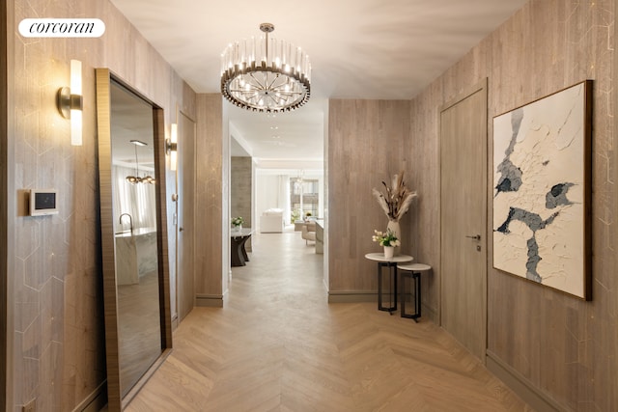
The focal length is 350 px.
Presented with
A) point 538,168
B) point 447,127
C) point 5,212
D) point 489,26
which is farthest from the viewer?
point 447,127

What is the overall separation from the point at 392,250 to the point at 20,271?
356 centimetres

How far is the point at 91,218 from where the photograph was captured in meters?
2.25

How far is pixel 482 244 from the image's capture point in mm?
3031

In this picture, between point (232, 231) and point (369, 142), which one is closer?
point (369, 142)

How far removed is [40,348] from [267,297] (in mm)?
3281

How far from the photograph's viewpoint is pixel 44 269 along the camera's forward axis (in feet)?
5.93

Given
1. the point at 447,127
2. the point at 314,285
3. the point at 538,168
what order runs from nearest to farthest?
1. the point at 538,168
2. the point at 447,127
3. the point at 314,285

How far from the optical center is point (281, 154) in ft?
37.1

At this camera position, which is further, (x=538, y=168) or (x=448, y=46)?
(x=448, y=46)

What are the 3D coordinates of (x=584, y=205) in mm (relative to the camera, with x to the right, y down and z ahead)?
(1523, -5, 1935)

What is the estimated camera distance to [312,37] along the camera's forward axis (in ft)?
9.71

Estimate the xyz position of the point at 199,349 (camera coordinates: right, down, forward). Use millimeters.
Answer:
(-1008, 1324, 3223)

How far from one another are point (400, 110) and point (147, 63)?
3.21 metres

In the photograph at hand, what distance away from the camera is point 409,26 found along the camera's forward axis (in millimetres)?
2773

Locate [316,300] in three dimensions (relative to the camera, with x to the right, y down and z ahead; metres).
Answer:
(0.10, 1.29, 4.79)

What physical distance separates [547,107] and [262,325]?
3236 mm

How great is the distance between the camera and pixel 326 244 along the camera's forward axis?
16.3ft

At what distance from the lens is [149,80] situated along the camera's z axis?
3078 millimetres

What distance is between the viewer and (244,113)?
5.63 metres

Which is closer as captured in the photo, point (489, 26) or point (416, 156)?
point (489, 26)

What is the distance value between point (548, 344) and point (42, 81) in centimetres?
330

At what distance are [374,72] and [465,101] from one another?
102cm
